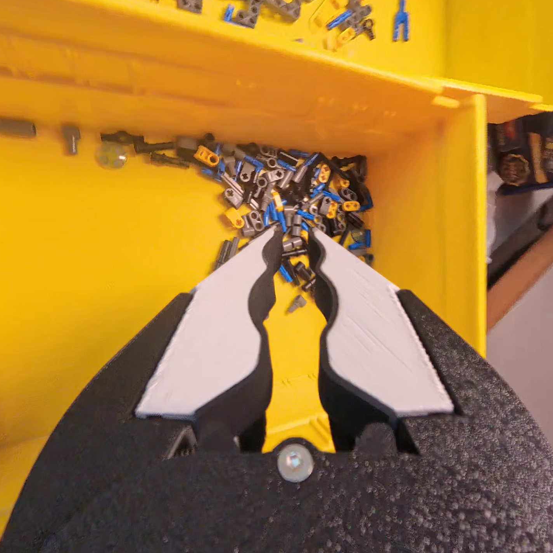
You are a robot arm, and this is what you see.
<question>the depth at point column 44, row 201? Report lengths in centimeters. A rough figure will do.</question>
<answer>I'd estimate 19 cm.</answer>
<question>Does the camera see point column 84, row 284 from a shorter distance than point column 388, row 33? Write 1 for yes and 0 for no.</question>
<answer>1</answer>
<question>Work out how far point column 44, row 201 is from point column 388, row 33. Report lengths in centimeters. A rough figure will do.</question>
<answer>They're about 30 cm apart.</answer>
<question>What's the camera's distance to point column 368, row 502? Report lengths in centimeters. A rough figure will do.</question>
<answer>That's 5 cm.</answer>
